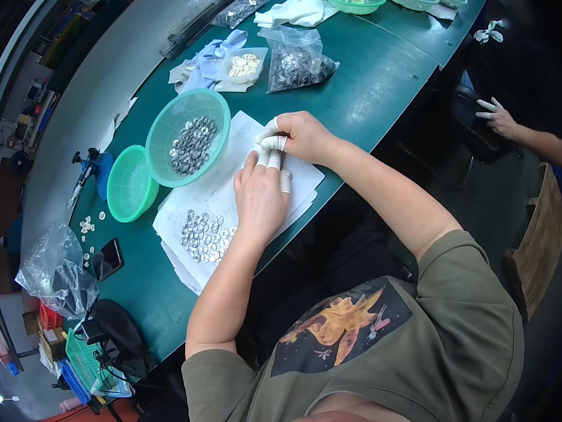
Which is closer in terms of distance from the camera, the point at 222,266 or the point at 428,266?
the point at 428,266

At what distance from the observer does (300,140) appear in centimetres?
28.2

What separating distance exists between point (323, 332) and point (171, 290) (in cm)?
30.9

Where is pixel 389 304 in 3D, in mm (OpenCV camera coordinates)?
(141, 117, 235)

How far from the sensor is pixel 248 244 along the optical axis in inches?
11.39

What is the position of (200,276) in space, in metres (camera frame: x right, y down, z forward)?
(-0.146, 0.120, 0.368)

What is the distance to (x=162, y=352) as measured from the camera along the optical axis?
38.5 cm

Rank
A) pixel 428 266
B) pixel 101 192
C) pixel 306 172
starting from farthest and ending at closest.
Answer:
pixel 101 192
pixel 306 172
pixel 428 266

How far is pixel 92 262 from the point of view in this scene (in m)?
0.455

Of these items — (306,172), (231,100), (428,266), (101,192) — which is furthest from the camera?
(101,192)

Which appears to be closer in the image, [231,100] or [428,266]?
[428,266]

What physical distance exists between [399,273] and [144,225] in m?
0.634

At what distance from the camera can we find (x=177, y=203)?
15.38 inches

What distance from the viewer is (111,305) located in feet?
1.377

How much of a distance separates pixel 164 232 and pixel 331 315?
35.0cm

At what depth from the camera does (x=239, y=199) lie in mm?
311

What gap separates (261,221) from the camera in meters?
0.289

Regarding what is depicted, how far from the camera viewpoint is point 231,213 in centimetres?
36.5

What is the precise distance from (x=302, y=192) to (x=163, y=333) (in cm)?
43.1

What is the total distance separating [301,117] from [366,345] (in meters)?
0.304

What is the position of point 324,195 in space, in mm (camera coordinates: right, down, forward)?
(68, -25, 334)

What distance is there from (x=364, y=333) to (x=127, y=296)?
1.747 feet

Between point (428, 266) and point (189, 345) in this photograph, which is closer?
point (428, 266)
